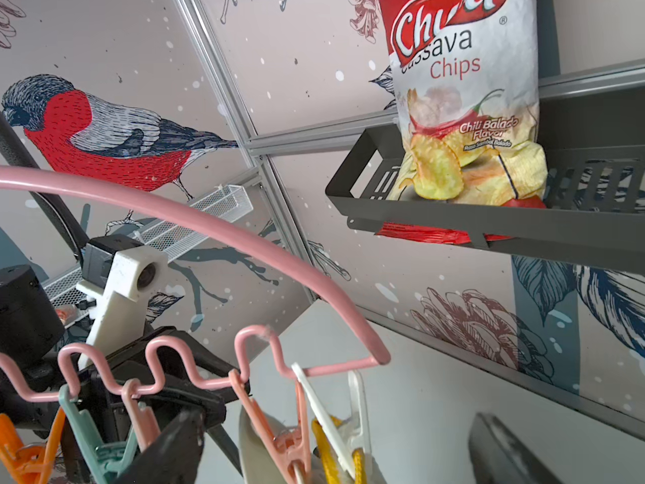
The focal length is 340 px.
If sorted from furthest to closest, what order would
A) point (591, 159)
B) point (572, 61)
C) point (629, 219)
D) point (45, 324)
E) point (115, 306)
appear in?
point (572, 61) > point (591, 159) > point (45, 324) > point (115, 306) > point (629, 219)

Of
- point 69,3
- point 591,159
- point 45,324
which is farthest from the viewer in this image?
point 69,3

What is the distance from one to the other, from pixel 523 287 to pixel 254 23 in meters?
0.623

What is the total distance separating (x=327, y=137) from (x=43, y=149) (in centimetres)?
49.7

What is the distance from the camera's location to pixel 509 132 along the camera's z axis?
0.924ft

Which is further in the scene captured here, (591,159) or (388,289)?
(388,289)

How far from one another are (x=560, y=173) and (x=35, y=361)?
1.534ft

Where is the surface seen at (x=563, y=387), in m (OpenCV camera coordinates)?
(0.380, 0.213, 0.525)

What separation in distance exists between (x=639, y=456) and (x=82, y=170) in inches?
36.95

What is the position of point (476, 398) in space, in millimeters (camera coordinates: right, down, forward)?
(248, 233, 542)

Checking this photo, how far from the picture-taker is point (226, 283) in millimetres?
837

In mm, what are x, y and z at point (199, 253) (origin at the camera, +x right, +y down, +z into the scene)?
(-281, 23, 787)

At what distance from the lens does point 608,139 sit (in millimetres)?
293

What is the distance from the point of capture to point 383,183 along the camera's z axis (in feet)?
1.557

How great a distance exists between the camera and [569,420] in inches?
18.32

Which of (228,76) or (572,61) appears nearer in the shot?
(572,61)

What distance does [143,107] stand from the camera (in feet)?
2.234

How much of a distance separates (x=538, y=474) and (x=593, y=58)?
39.3 cm

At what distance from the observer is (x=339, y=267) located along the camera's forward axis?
2.825 feet

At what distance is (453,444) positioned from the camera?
500 mm

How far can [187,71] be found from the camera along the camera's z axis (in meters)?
0.719

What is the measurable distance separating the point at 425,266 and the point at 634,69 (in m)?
0.424

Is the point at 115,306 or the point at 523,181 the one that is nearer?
the point at 115,306
